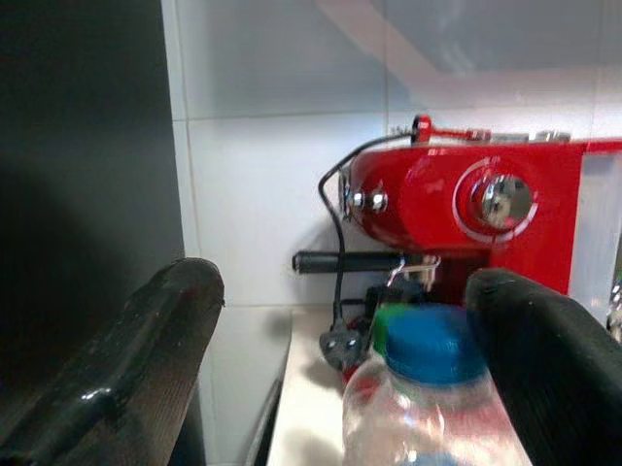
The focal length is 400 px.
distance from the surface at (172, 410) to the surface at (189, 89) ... 22.7 inches
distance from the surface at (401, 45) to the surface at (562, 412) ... 22.7 inches
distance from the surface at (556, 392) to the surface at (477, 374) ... 1.4 inches
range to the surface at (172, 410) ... 2.8 inches
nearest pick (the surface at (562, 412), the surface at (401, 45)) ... the surface at (562, 412)
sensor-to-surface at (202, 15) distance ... 21.8 inches
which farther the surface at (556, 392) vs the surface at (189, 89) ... the surface at (189, 89)
